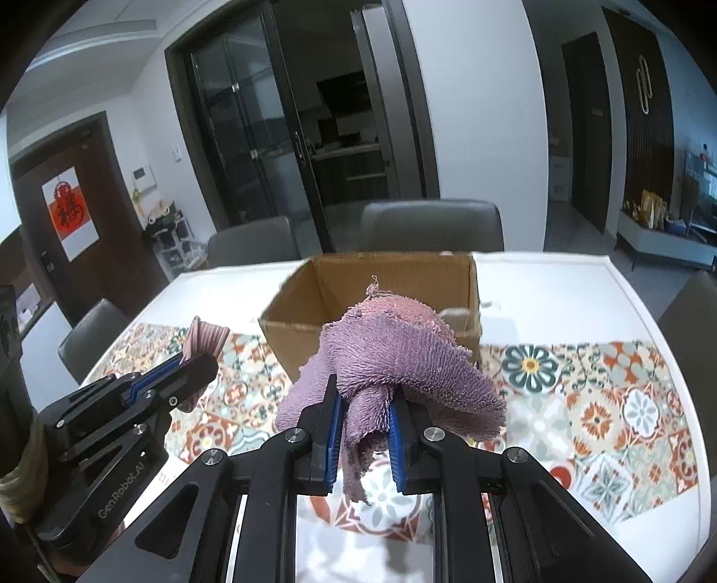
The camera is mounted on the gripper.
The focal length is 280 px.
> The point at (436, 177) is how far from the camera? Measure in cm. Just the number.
123.1
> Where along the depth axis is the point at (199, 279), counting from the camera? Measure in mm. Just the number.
835
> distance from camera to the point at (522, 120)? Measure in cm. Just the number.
89.9
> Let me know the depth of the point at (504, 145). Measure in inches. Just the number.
39.9
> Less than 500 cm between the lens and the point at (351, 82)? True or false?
True
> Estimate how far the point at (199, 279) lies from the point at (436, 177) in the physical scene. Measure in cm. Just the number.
115.3
